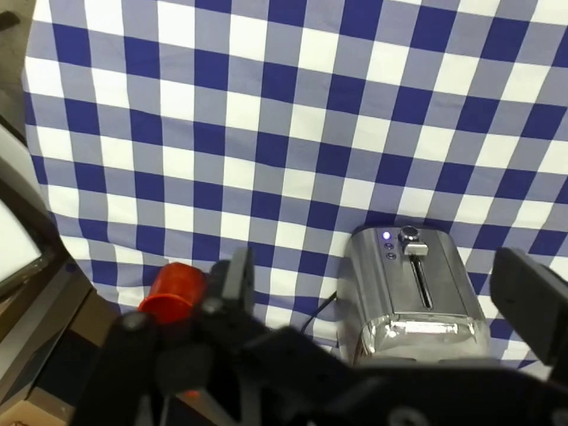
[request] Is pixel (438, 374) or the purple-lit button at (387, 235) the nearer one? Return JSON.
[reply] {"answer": "pixel (438, 374)"}
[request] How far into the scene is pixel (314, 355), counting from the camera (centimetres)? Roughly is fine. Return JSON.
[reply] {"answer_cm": 9}
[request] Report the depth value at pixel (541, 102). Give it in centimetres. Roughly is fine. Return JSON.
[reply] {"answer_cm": 52}
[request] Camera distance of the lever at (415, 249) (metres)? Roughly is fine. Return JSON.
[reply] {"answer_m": 0.55}
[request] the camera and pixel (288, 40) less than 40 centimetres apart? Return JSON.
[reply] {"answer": false}
